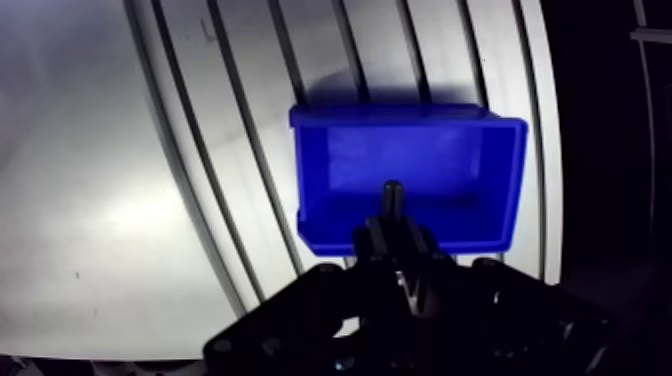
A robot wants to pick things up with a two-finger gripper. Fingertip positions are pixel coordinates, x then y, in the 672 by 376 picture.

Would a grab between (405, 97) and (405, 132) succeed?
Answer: Yes

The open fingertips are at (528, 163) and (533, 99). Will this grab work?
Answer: No

